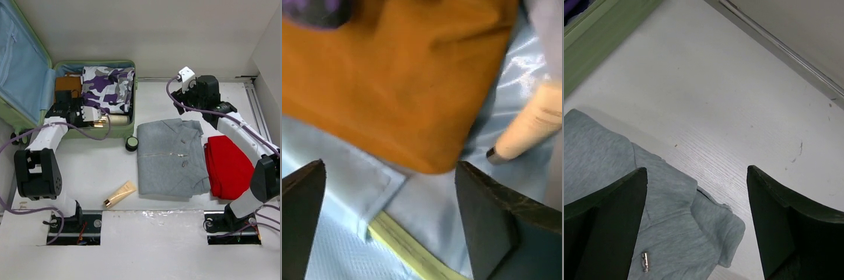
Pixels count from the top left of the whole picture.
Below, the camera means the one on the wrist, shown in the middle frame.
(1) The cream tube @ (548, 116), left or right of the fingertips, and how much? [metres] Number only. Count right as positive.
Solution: 0.082
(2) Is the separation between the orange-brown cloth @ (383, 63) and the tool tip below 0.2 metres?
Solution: Yes.
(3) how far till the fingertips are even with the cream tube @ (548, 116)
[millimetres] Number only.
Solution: 20
